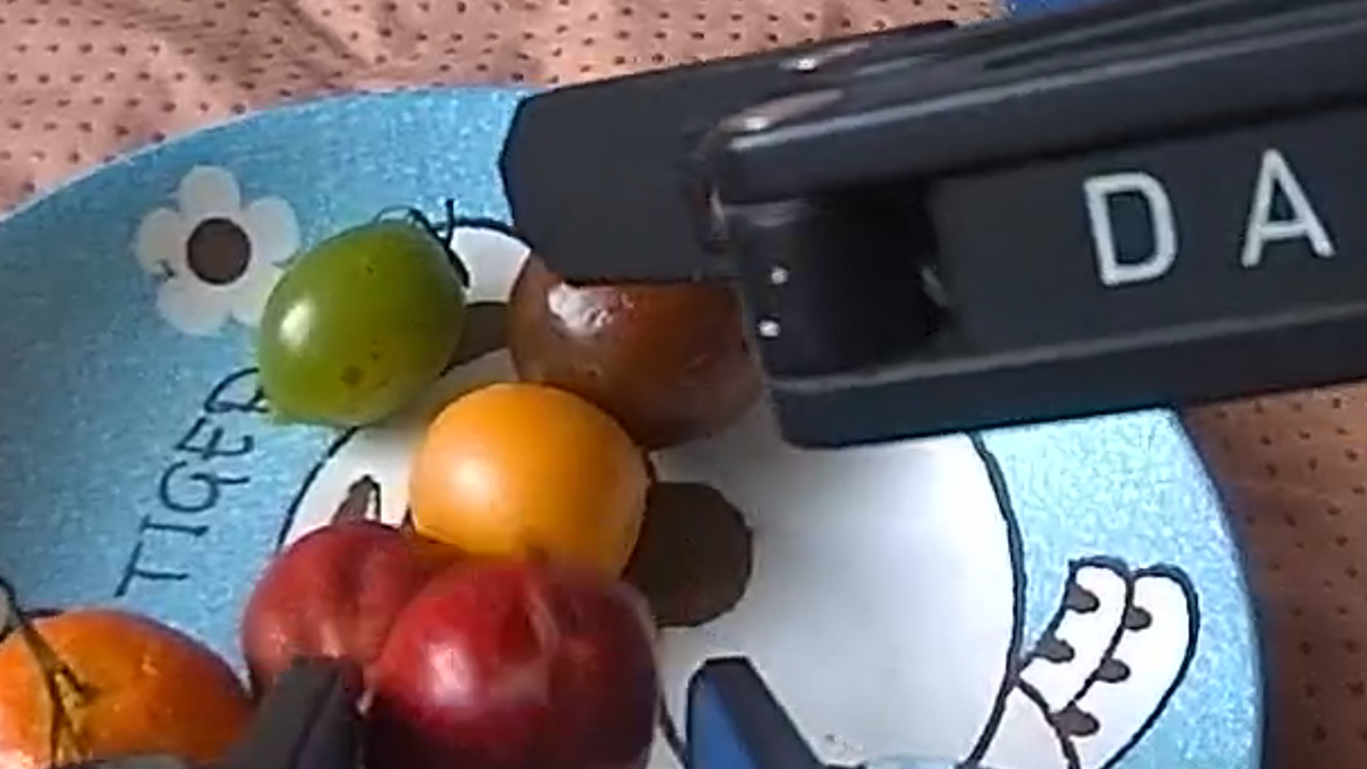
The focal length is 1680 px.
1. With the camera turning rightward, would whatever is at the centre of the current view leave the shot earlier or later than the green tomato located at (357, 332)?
later
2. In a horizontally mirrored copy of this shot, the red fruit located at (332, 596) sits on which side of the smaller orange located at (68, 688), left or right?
left
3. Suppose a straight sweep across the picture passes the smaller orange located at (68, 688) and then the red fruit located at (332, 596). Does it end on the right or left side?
right
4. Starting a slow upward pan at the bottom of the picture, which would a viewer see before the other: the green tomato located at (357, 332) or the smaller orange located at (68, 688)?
the smaller orange
